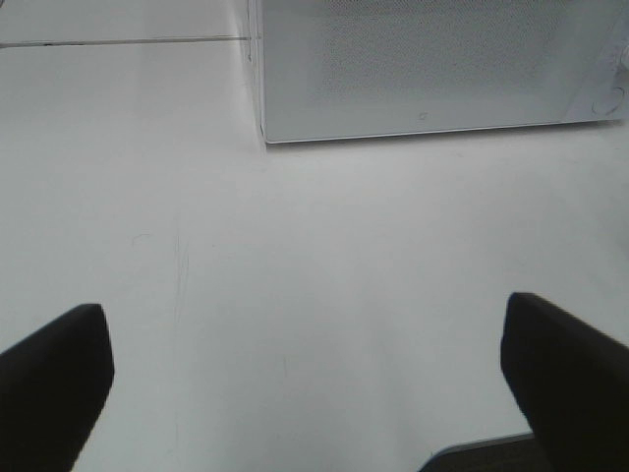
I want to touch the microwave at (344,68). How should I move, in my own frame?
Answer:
Right: 1.4 inches, up: 1.5 inches, forward: 14.9 inches
